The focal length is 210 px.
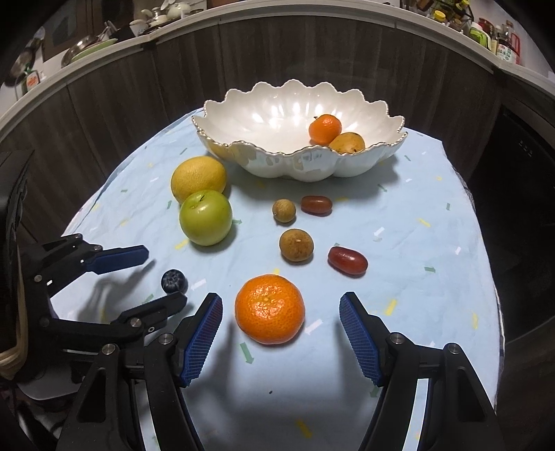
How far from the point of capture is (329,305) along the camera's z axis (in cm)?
15.2

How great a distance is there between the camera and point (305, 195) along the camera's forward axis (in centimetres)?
22.4

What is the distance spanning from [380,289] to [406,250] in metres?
0.052

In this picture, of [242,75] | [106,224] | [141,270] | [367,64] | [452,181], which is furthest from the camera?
[242,75]

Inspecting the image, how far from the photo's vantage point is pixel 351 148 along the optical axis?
0.675ft

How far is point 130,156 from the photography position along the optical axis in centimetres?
28.7

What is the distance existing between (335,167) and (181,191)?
0.145 m

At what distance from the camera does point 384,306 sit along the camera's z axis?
0.147 meters

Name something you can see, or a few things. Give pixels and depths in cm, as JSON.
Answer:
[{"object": "small mandarin", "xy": [325, 129], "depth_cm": 25.1}, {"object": "yellow mango", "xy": [347, 142], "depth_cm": 21.1}, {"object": "scalloped white bowl", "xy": [243, 104], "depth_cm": 31.0}]

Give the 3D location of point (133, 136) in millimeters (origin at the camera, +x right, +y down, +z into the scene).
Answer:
(-646, -452, 698)

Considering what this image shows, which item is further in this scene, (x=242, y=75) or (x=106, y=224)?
(x=242, y=75)

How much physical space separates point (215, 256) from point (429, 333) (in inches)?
7.53

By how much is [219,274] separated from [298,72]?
0.704 meters

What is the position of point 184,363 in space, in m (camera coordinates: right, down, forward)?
(-0.036, 0.046, 0.064)

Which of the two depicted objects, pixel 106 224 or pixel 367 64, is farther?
pixel 367 64

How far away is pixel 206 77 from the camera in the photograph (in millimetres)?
634

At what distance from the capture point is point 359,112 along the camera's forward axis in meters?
0.292

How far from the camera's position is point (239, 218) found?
207 mm
